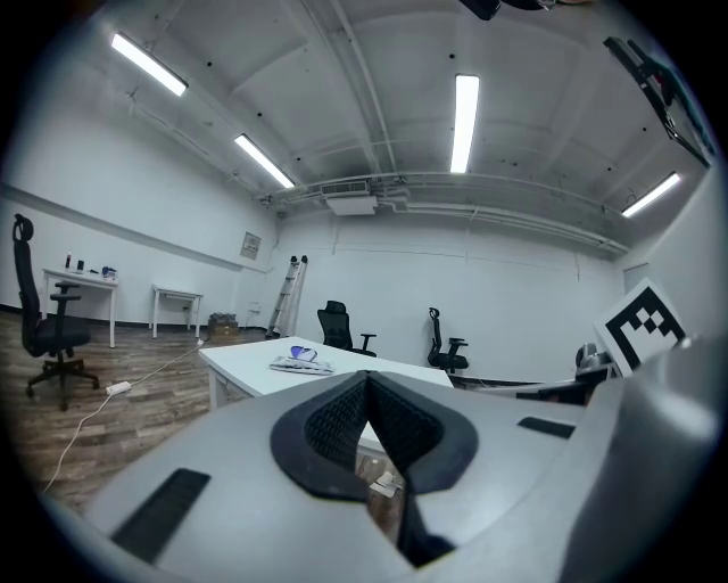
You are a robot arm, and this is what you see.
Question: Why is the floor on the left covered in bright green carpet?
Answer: The floor there isn't green carpet; it has a brownish-grey wood-plank look.

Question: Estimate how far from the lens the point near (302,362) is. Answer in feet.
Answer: 1.8 feet

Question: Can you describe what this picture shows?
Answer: A wide-angle view past a gripper's dark jaws shows a white-walled room with white tables, black office chairs, a wood-look floor and long ceiling lights.

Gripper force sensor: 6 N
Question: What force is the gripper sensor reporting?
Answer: 6 N

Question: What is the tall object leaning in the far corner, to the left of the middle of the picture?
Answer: It is a ladder.

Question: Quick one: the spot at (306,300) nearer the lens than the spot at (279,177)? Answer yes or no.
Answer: no

